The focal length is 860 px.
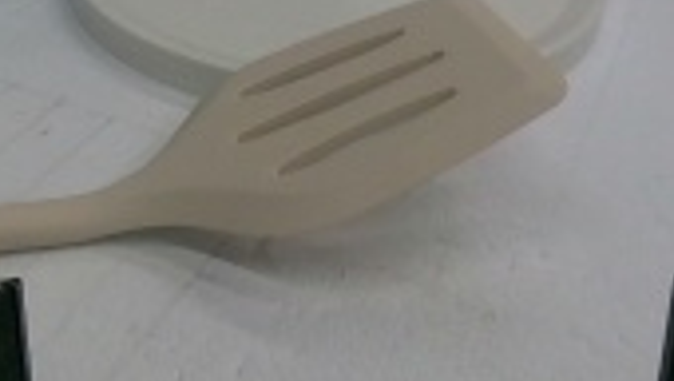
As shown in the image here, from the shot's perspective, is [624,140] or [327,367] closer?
[327,367]

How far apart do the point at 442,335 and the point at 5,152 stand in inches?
5.40

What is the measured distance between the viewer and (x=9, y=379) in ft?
0.294

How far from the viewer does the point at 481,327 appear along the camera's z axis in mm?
208

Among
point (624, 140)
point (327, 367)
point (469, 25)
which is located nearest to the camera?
point (327, 367)

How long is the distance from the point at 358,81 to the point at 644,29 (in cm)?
15.4

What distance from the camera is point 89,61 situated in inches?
11.48

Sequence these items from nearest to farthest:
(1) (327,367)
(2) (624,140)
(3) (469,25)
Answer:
1. (1) (327,367)
2. (3) (469,25)
3. (2) (624,140)

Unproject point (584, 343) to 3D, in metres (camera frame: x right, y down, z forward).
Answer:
(0.058, 0.037, 0.207)

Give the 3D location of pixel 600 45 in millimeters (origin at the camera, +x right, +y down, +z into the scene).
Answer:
(93, -50, 326)

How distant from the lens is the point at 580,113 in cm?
28.8

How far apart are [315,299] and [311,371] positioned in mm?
23

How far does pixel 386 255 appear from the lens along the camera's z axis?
22.6cm

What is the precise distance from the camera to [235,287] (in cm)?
21.2

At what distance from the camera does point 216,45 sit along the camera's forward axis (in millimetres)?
284

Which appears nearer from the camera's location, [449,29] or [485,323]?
[485,323]

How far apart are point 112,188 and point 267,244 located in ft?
0.142

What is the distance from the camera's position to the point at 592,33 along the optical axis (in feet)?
1.049

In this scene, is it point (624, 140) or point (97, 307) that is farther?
point (624, 140)

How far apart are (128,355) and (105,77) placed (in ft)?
0.404

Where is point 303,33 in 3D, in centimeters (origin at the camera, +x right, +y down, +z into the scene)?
(-1.2, -5.1, 29.3)

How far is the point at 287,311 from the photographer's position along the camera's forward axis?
20.7 centimetres

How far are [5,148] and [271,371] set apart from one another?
114 millimetres
